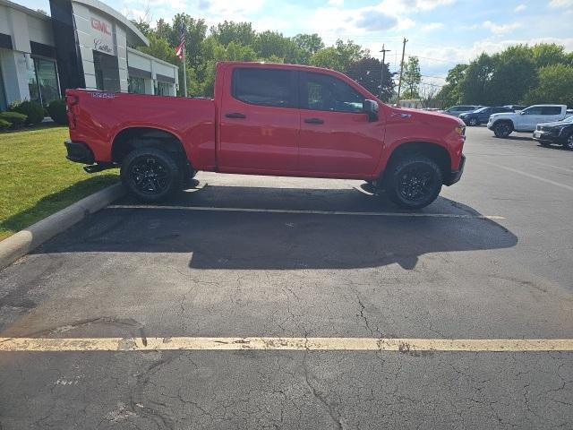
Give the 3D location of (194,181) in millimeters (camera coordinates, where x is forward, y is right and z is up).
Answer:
(8312, -1883, 689)

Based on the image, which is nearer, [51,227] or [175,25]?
[51,227]

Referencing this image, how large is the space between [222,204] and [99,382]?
4.42 meters

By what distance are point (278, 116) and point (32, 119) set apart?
1452cm

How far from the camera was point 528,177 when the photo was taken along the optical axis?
1063cm

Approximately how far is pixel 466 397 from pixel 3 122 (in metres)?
16.0

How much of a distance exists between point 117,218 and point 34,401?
3.74m

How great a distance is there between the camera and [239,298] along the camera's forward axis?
3621 millimetres

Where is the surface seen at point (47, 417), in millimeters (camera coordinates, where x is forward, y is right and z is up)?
(2242, -1325, -1117)

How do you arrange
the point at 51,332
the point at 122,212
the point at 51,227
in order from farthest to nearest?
the point at 122,212 → the point at 51,227 → the point at 51,332

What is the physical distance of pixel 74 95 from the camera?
5992mm

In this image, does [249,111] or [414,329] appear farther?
[249,111]

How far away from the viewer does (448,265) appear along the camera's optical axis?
15.1 ft

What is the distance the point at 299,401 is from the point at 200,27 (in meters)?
81.5

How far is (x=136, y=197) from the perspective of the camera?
6473 mm

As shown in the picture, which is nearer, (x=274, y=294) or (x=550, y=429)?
(x=550, y=429)

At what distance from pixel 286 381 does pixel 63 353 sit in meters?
1.56

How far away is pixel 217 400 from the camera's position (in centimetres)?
240

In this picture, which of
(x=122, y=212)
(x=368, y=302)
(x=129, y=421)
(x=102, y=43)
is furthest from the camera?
(x=102, y=43)

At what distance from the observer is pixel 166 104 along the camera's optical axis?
6.05 m

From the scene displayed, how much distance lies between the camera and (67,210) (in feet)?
17.8

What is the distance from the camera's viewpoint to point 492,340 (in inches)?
124

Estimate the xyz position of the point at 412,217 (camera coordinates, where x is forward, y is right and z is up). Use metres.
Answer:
(6.52, 2.03, -0.04)
